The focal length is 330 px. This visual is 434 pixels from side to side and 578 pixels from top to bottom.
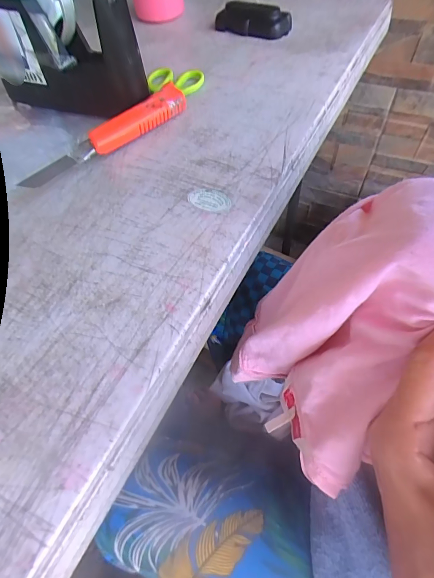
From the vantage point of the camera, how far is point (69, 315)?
0.766 feet

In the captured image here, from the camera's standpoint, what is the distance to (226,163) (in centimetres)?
31.7

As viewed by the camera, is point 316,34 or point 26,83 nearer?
point 26,83

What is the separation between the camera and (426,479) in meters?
0.133

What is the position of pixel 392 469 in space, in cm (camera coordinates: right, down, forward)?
(7.4, 7.6, 13.9)

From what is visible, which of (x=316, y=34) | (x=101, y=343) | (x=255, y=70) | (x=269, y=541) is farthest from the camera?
(x=316, y=34)

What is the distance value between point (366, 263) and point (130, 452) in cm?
17.5

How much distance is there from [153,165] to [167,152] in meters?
0.023

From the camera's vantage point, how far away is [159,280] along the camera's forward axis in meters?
0.248

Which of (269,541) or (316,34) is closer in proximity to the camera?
(269,541)

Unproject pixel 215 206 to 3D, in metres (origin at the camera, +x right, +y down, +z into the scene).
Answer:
(-0.001, -0.072, 0.288)

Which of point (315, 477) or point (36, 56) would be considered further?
point (36, 56)

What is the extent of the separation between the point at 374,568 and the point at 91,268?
30.1 cm

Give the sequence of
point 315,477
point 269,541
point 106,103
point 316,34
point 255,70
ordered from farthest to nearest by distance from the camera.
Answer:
1. point 316,34
2. point 255,70
3. point 106,103
4. point 269,541
5. point 315,477

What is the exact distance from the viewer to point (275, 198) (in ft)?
0.998

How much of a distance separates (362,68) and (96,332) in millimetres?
479

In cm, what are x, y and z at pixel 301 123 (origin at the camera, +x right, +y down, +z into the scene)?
(8.9, -17.5, 34.9)

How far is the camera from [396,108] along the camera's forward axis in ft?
2.331

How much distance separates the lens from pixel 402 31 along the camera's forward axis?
60.7 centimetres

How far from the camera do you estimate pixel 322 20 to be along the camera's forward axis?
1.592 feet

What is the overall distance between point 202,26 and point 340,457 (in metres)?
0.604

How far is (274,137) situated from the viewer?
335 mm

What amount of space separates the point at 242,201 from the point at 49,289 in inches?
6.77
